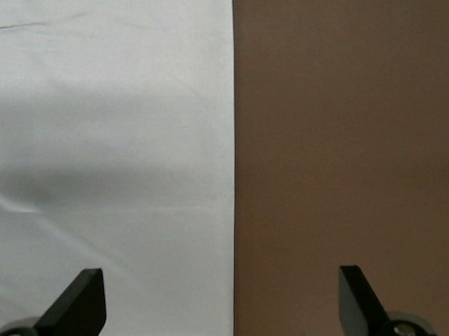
- Right or left: which way to slide the gripper toward the cloth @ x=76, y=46?
= left
- What's the image-vertical offset of the cloth from the gripper's line in the wrist camera in centimeters? Just the number. Count down as positive.
= -11.4
- Along the approach vector, what's the offset from the TCP to the cloth in centimeters? Just the number.
= 26.1
